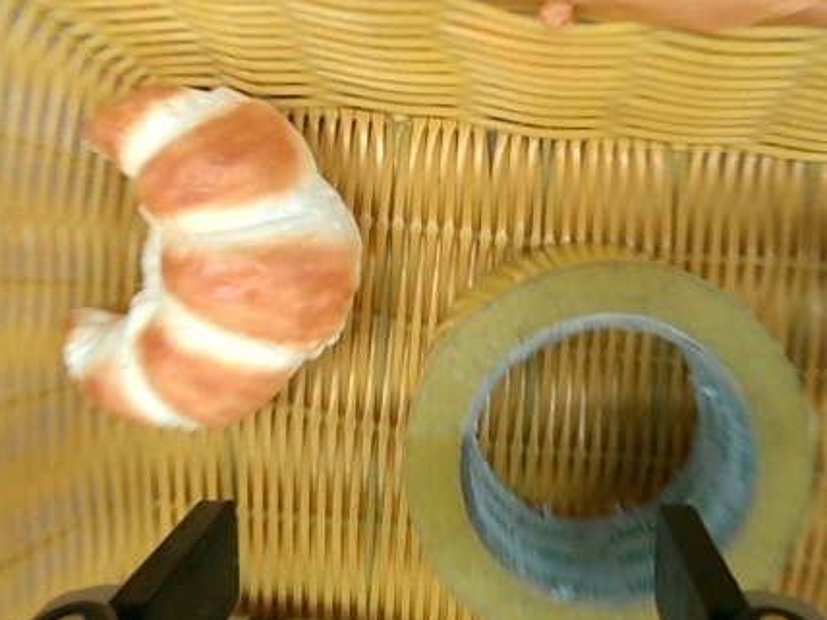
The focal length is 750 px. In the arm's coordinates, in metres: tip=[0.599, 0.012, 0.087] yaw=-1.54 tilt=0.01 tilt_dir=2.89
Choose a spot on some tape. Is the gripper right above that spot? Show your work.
Tape: pixel (437, 445)
Going straight down, the gripper lands at: (455, 485)
Offset right in the picture ≈ -0.005 m
Offset up in the picture ≈ 0.012 m
Picture right, in the arm's axes = (cos(yaw), sin(yaw)) = (cos(-1.54), sin(-1.54)) = (0.031, -1.000)
Picture up, in the arm's axes = (-sin(yaw), cos(yaw)) = (1.000, 0.031)
Move = offset right · picture right + offset up · picture up = -0.005 · (0.031, -1.000) + 0.012 · (1.000, 0.031) = (0.012, 0.005) m
Target = tip + move = (0.599, 0.012) + (0.012, 0.005) = (0.611, 0.017) m
Distance to move = √(0.012² + 0.005²) = 0.013 m
Lined up (within 0.02 m)? 0.013 < 0.02, so yes
